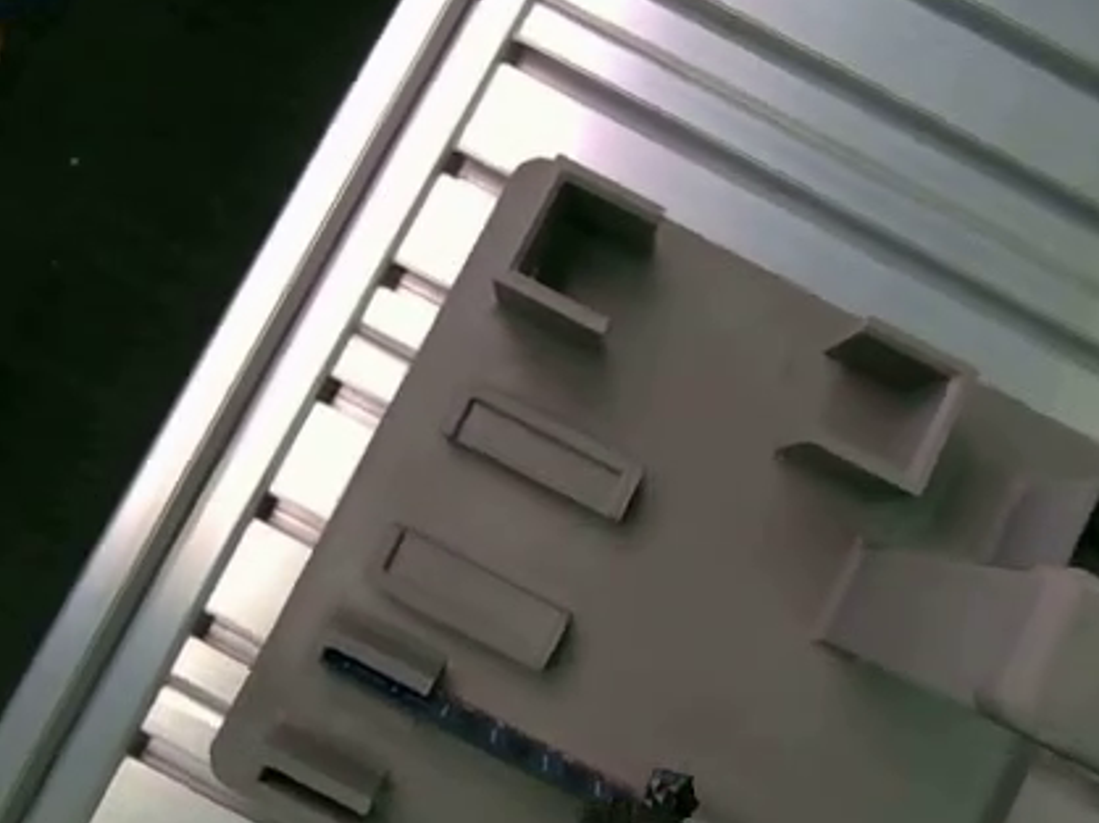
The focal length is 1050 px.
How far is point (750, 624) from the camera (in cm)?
30.6
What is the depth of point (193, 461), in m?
0.311
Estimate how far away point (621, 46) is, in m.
0.324
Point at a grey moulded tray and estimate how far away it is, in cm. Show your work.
Position in the image: (677, 516)
Endpoints: (364, 464), (1007, 795)
Size in pixels = sqrt((1007 - 364)**2 + (795 - 464)**2) = 723 px
Actual size ~ 21.4 cm
Distance = focal length * actual size / size in pixels = 1050 * 21.4 / 723 = 31.1 cm
